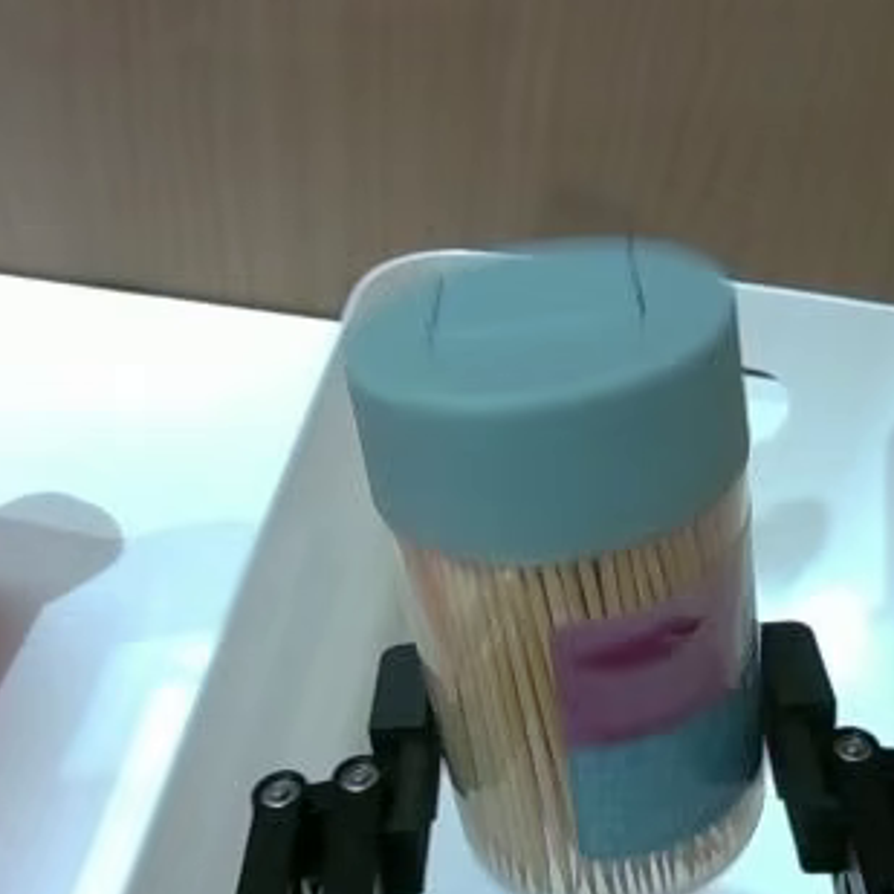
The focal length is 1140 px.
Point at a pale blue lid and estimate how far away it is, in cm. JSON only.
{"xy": [551, 397], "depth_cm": 11.0}
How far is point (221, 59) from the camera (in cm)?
43.8
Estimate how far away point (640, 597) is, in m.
0.121
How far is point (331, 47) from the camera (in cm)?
43.2
